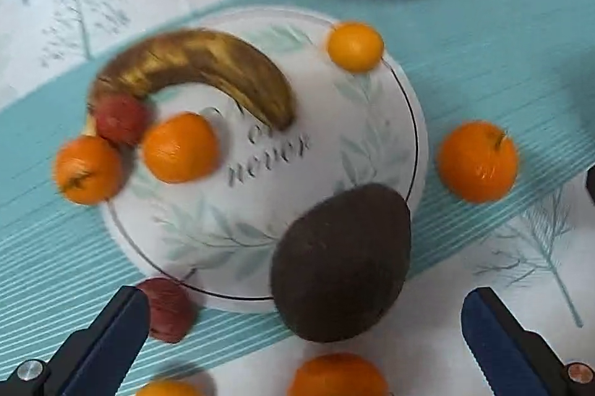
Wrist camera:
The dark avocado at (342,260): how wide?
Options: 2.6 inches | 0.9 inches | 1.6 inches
2.6 inches
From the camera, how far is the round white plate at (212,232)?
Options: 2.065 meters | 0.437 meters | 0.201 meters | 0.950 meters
0.201 meters
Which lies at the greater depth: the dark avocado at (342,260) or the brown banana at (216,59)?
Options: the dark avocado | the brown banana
the brown banana
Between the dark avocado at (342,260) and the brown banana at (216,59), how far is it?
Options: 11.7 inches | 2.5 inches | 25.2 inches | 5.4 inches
5.4 inches
